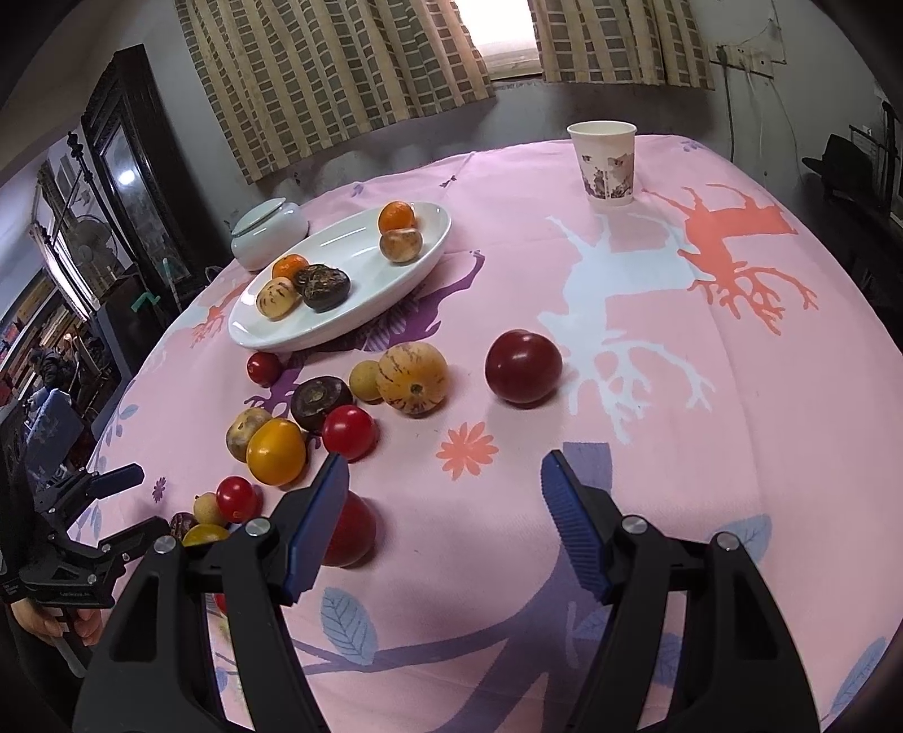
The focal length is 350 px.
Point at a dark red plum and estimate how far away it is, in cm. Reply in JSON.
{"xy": [524, 367], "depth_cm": 16.8}
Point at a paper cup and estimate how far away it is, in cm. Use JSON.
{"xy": [607, 165], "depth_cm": 26.6}
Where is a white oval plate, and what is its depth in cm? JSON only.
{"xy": [362, 268], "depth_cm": 35.1}
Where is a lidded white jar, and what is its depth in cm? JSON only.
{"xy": [270, 232], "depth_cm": 45.7}
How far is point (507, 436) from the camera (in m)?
0.176
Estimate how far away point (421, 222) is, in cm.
35.4
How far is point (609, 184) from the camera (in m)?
0.283
